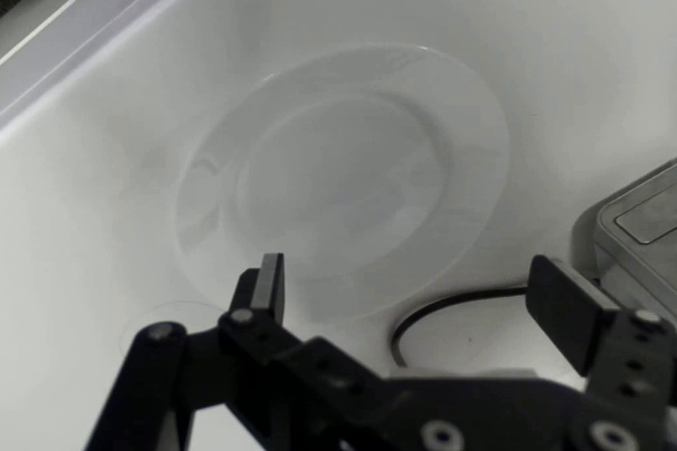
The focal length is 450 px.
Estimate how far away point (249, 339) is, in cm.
10.5
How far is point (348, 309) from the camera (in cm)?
31.0
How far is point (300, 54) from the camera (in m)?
0.199
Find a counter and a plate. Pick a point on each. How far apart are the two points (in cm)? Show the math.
Counter: pixel (565, 65), depth ≈ 24.2 cm
Plate: pixel (339, 176), depth ≈ 24.8 cm
Difference across the image ≈ 13.5 cm
Depth difference = 24.8 - 24.2 = 0.6 cm
Straight-line distance = sqrt(difference across the image^2 + depth difference^2) = sqrt(13.5^2 + 0.6^2) = 13.5 cm
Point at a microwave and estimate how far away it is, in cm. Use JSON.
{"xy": [670, 215], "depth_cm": 28.7}
